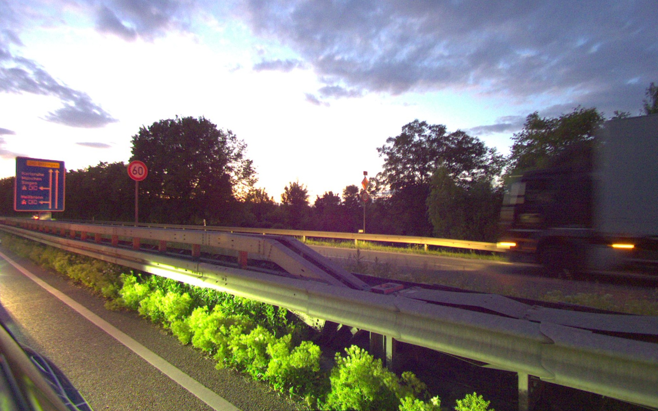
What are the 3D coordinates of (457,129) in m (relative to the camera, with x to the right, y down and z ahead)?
(12.99, -7.08, 33.31)

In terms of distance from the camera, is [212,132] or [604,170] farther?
[212,132]

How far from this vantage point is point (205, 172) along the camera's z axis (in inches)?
1340

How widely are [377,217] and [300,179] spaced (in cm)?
1174

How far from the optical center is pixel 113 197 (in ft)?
154

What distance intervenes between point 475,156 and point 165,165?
105ft

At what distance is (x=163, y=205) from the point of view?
42895mm

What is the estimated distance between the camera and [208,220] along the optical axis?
3493cm

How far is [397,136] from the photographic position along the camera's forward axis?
1297 inches

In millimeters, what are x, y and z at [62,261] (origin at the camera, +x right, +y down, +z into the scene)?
(-6192, 1319, 8094)

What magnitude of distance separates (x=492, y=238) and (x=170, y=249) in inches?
592

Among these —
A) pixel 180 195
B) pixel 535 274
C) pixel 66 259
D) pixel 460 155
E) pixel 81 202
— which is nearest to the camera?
pixel 66 259

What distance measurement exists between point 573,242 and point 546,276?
1250mm

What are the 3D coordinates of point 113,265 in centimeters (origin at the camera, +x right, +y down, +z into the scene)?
(-435, 124, 705)

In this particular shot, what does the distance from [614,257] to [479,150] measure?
986 inches

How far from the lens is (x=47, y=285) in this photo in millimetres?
6976

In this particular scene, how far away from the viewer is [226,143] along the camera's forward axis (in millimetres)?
36738

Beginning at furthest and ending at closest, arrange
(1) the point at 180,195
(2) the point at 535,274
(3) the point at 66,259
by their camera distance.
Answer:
1. (1) the point at 180,195
2. (2) the point at 535,274
3. (3) the point at 66,259

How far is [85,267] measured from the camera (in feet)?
22.7

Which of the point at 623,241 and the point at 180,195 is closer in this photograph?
the point at 623,241

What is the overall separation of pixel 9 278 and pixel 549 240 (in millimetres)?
13422

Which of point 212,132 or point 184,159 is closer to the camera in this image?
point 184,159

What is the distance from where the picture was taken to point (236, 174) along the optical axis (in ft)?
110
